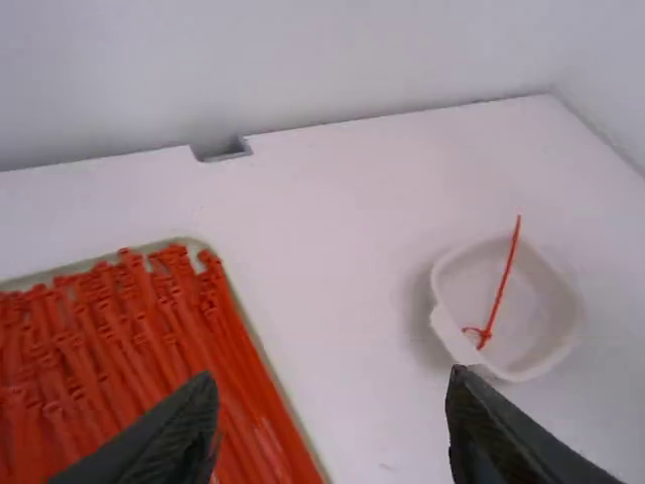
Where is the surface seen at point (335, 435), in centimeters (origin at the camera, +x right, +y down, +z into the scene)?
(0.3, 15.2, 31.4)

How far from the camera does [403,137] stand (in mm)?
588

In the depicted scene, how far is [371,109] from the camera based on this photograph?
60.1 cm

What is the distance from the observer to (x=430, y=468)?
1.061 feet

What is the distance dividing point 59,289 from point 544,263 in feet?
1.618

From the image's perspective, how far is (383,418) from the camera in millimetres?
334

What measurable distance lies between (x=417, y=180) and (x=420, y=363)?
0.854ft

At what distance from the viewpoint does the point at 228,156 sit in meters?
0.448

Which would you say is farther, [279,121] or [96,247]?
[279,121]

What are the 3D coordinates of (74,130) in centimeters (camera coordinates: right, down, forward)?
(-24.8, -11.1, 37.5)

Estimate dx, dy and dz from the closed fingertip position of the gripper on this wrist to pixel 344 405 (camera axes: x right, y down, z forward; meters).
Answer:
(0.010, 0.100, 0.235)

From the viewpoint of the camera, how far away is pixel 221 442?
276mm

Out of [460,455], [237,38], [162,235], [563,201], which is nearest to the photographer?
[460,455]

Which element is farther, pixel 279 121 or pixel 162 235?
pixel 279 121

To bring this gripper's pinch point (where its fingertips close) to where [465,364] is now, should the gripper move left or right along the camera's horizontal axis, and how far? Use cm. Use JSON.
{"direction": "right", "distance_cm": 11.7}

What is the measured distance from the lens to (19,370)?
0.258 m

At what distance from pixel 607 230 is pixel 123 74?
0.706 meters

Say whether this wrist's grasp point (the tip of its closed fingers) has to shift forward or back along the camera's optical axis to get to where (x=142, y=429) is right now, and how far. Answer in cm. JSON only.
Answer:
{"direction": "back", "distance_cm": 3.0}

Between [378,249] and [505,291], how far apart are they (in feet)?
0.538

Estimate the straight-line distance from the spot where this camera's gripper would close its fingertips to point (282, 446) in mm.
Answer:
228

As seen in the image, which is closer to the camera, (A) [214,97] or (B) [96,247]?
(B) [96,247]

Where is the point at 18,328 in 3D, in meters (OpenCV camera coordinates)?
(-0.219, 0.058, 0.273)

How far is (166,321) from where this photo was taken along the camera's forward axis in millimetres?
307

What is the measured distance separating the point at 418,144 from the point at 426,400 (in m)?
0.377

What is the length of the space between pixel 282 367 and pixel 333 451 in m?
0.076

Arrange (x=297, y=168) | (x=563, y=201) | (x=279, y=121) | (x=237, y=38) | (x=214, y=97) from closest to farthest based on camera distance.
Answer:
(x=237, y=38), (x=214, y=97), (x=297, y=168), (x=279, y=121), (x=563, y=201)

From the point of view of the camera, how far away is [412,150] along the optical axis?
1.890 feet
